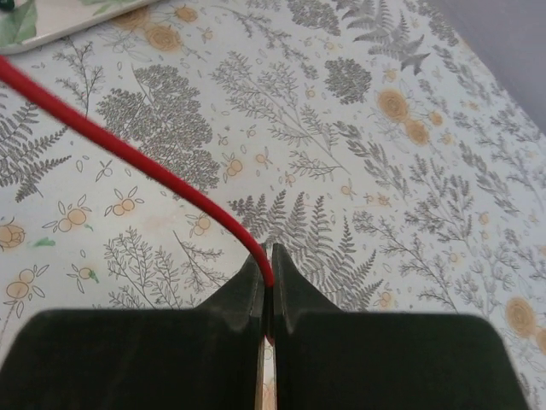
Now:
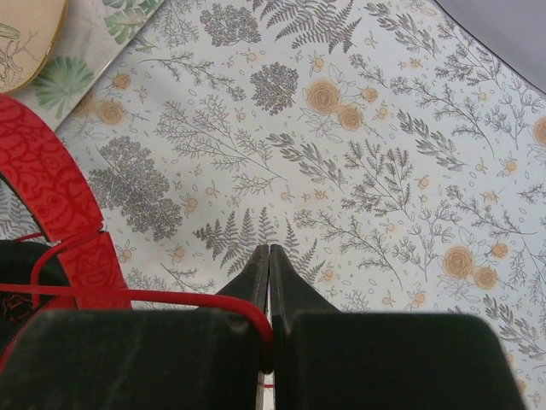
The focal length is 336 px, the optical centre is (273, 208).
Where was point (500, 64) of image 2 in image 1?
[540, 132]
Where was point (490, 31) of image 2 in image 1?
[530, 103]
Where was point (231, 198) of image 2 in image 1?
[284, 174]
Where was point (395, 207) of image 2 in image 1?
[457, 237]
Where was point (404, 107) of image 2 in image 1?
[465, 140]
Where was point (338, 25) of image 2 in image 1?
[410, 51]
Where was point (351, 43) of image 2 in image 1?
[420, 70]
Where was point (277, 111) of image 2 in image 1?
[348, 102]
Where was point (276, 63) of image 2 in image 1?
[352, 60]
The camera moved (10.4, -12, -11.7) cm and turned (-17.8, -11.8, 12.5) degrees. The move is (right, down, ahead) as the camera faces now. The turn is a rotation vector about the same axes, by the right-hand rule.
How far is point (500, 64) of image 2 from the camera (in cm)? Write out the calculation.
In image 1: (540, 132)
Lens distortion: small
Corrected for the turn = (540, 132) rotated by (17.8, 11.8, -12.5) degrees = (701, -125)
Parallax in x = 701 - 500 = 201 px
Pixels from centre = 701 - 273 = 428 px
Depth = (focal length * move right - pixels from centre * move ahead) / parallax = (336 * 10.4 - 428 * (-11.7)) / 201 = (3494.4 - (-5007.6)) / 201 = 8502 / 201 = 42.3 cm
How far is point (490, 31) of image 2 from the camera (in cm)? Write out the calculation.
In image 1: (530, 103)
Lens distortion: small
Corrected for the turn = (530, 103) rotated by (17.8, 11.8, -12.5) degrees = (687, -171)
Parallax in y = -171 - 31 = -202 px
Pixels from centre = -171 - 208 = -379 px
Depth = (focal length * move down - pixels from centre * move ahead) / parallax = (336 * (-12) - (-379) * (-11.7)) / (-202) = (-4032 - 4434.3) / (-202) = -8466.3 / (-202) = 41.9 cm
